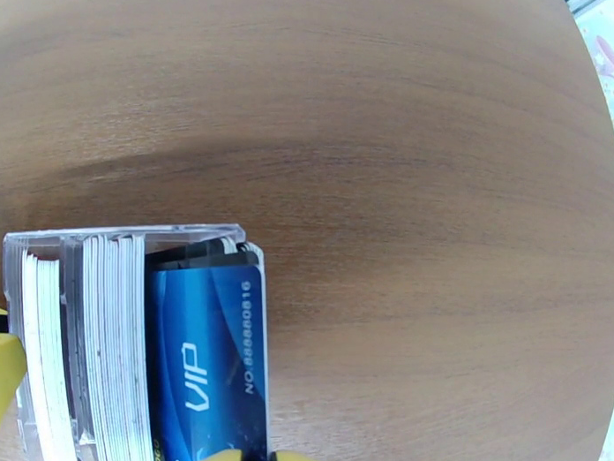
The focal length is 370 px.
Question: If the box drawn around the blue VIP card near (207, 365) is expanded until it covers the credit cards near (101, 347) too, which vertical edge of the box stays where it was, the right or left one?
Answer: Right.

Question: Measured horizontally, which is nearer the right border of the photo: the credit cards near (101, 347) or the blue VIP card near (207, 365)?
Answer: The blue VIP card.

